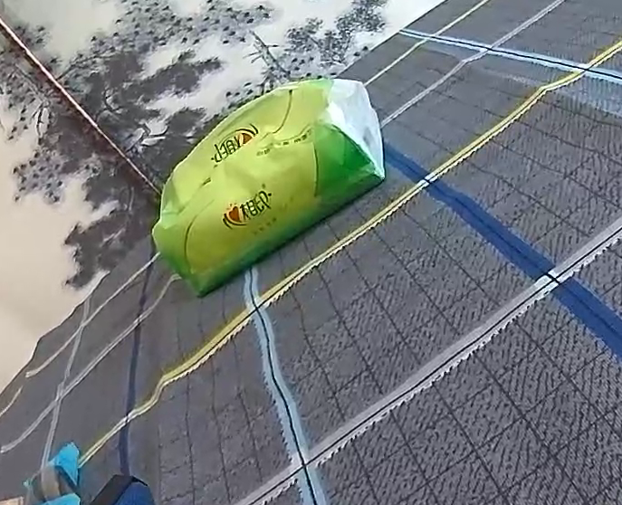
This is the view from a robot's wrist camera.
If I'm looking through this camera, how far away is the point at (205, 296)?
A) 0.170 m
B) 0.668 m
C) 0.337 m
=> C) 0.337 m
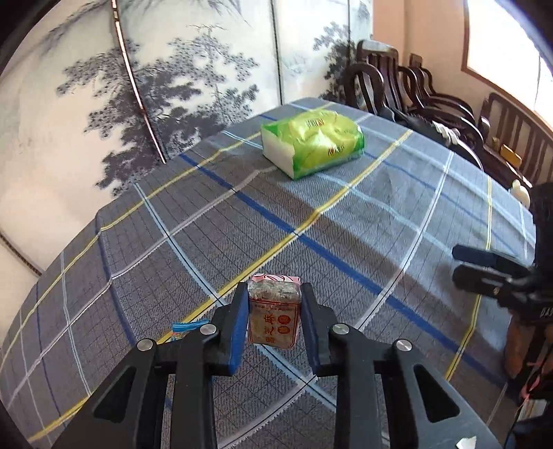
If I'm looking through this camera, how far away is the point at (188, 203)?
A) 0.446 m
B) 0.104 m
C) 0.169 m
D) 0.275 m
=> D) 0.275 m
